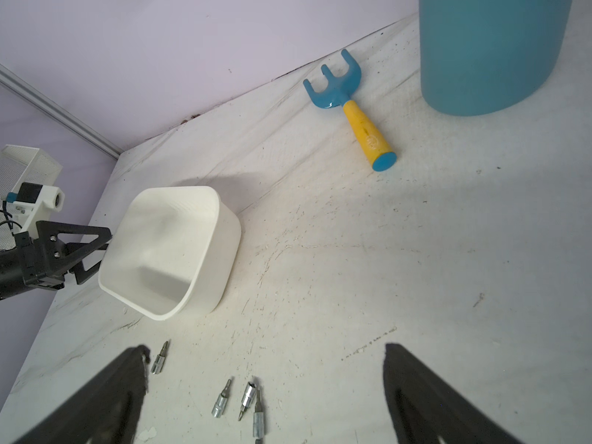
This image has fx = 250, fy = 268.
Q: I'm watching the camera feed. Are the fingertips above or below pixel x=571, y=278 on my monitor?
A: The fingertips appear below pixel x=571, y=278 in the shot.
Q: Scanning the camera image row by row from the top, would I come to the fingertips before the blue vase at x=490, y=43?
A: No.
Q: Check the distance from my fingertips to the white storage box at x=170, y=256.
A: It's 35.5 cm.
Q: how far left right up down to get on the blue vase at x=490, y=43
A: 17.1 cm to the right and 11.3 cm up should do it.
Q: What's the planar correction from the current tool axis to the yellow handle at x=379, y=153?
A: To line the gripper up with the yellow handle at x=379, y=153 in its own frame, it should move 12.1 cm to the right and 2.8 cm up.
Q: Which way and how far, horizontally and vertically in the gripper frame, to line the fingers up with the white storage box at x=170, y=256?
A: The in-plane displacement from the gripper axis to the white storage box at x=170, y=256 amounts to 15.4 cm to the left and 15.3 cm down.
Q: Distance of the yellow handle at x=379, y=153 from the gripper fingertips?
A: The gap is 23.2 cm.
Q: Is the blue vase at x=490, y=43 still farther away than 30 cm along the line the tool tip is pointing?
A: No.
